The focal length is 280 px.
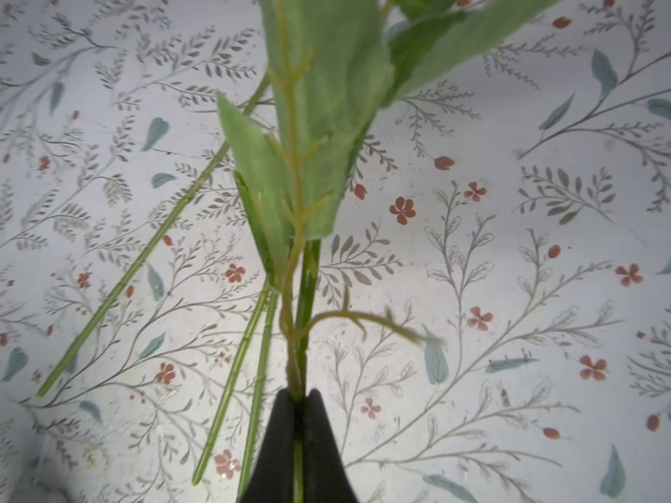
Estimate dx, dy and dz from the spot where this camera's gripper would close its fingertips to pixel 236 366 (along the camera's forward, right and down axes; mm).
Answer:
(102, -59, 29)

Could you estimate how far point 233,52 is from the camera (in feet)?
0.72

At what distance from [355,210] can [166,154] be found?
0.16 meters

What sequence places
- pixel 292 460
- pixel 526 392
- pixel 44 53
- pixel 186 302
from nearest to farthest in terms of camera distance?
pixel 292 460 < pixel 526 392 < pixel 186 302 < pixel 44 53

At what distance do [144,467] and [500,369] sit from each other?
0.853 feet

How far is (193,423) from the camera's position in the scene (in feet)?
0.65

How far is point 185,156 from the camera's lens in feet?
0.71

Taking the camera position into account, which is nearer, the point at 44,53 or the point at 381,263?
the point at 381,263

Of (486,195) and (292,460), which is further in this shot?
(486,195)

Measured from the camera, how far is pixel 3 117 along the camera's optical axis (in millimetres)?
234

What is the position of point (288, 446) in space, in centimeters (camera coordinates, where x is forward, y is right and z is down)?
(6.8, -1.2, 4.4)

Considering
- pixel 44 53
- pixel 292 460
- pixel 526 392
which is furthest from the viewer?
pixel 44 53

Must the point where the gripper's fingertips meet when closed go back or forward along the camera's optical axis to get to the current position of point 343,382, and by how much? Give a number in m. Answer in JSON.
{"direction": "forward", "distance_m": 0.099}

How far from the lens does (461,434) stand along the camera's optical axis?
0.19 metres

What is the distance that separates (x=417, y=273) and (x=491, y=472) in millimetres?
117

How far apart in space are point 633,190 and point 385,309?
15.8 centimetres

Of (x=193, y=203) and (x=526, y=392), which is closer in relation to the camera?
(x=526, y=392)

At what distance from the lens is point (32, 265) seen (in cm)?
22.0

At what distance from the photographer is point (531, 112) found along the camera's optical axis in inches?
7.78

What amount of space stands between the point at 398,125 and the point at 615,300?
162 mm

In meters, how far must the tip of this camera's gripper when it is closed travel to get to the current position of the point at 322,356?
0.10

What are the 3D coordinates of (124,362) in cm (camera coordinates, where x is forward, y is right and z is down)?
(20.7, -16.9, 8.4)

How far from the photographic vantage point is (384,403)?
191mm

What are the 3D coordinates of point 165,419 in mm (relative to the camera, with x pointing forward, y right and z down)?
(201, -130, 119)

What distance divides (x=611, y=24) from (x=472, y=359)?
216 mm

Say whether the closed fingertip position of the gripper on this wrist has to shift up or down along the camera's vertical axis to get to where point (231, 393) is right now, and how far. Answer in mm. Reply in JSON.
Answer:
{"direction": "down", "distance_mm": 48}

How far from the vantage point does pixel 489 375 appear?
0.19m
